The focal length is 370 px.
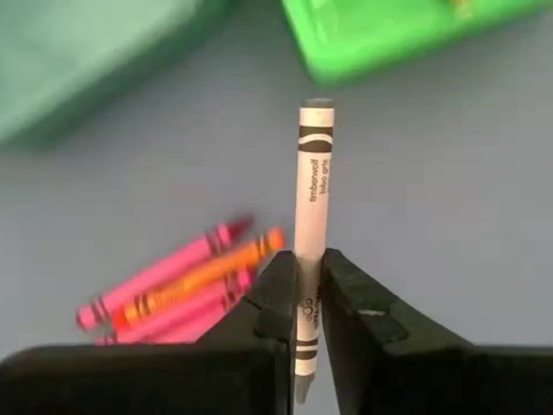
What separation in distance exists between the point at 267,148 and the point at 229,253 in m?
0.05

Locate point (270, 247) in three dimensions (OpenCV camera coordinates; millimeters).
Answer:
(-3, 18, 167)

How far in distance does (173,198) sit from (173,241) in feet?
0.06

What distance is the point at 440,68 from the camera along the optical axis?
171mm

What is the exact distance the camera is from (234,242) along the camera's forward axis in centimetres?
17.1

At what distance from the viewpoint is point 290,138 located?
0.17 meters

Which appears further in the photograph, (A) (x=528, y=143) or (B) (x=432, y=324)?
(A) (x=528, y=143)

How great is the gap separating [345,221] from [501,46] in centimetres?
10.8

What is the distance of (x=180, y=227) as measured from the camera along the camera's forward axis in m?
0.17

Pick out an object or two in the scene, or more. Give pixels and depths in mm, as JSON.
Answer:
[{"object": "pale grey crayon", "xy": [312, 186], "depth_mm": 95}, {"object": "wrapped shaft", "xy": [309, 256], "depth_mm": 98}]

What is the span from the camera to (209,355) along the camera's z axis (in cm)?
3.5

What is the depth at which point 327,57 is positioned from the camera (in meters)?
0.11

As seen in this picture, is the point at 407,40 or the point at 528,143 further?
the point at 528,143

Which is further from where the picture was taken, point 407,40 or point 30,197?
point 30,197

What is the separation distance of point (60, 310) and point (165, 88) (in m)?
0.11

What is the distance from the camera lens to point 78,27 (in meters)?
0.17

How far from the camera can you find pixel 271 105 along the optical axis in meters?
0.17

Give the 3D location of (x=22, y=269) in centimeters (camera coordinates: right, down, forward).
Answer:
(-11.9, 2.9, 17.4)
